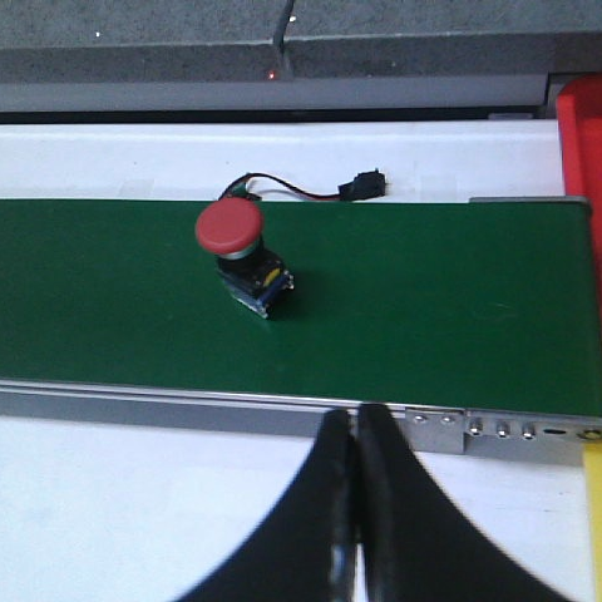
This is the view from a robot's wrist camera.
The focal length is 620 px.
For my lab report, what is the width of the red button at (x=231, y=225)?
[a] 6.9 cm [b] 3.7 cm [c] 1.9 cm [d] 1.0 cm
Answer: b
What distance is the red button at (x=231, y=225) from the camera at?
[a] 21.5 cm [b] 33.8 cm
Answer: b
